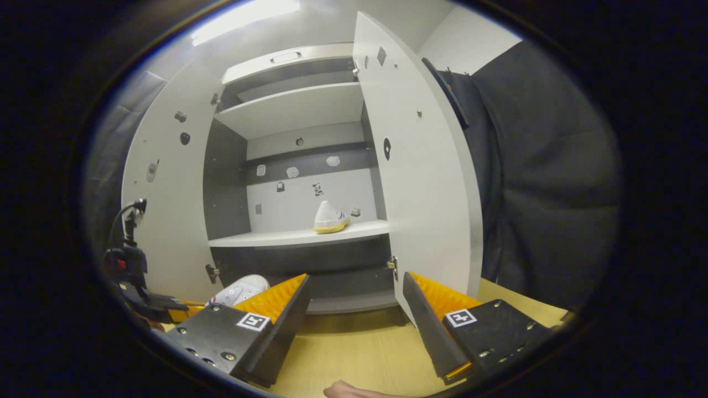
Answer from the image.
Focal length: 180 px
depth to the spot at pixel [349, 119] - 25 inches
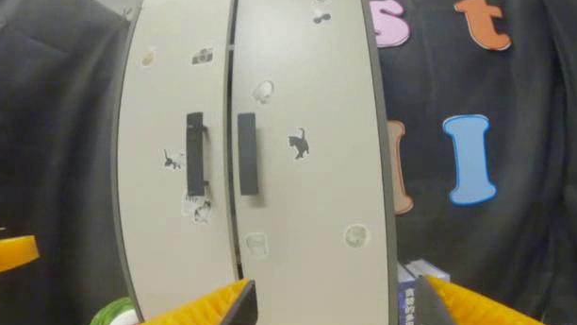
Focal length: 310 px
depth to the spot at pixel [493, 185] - 31 inches
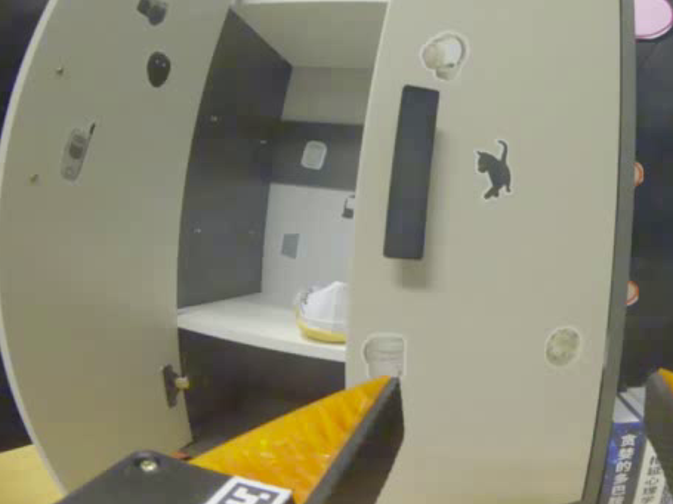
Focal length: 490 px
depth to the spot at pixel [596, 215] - 15 inches
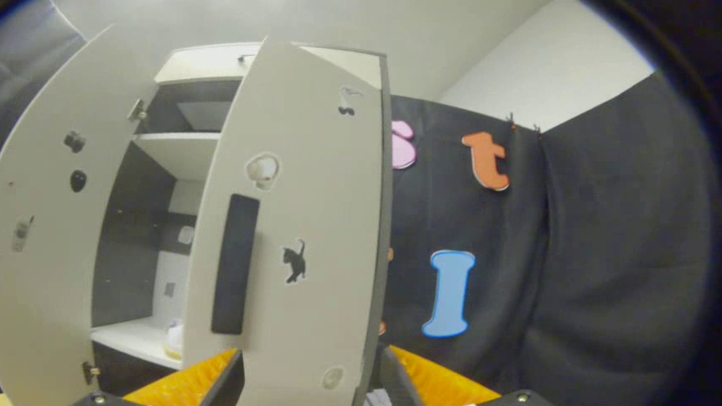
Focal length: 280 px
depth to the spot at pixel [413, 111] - 41 inches
